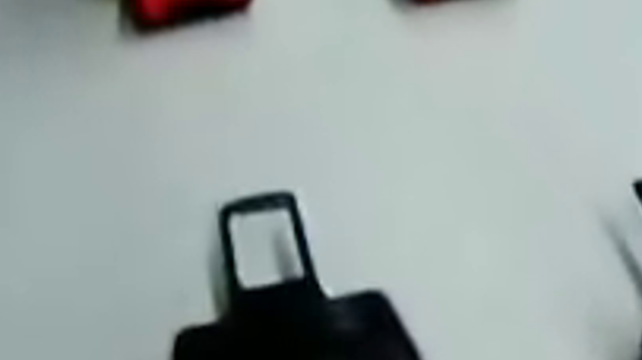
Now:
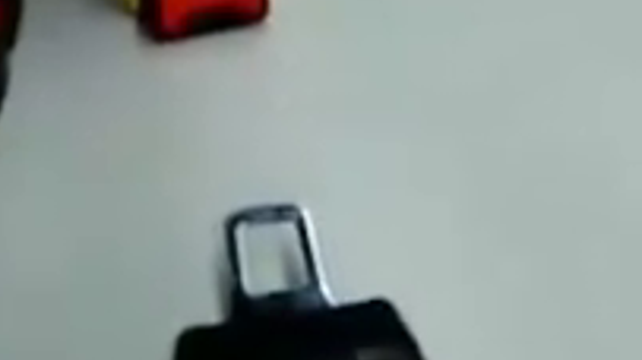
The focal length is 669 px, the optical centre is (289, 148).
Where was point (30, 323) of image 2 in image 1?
[435, 306]
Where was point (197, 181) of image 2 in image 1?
[540, 146]
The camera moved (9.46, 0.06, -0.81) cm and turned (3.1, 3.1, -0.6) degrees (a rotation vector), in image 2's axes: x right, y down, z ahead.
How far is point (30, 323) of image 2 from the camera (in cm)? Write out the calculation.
Same point in image 1: (435, 306)
Lens distortion: too large to triangulate
Depth: about 16.2 cm
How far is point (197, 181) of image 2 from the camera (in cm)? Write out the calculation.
Same point in image 1: (540, 146)
Lens distortion: too large to triangulate
Depth: about 20.6 cm
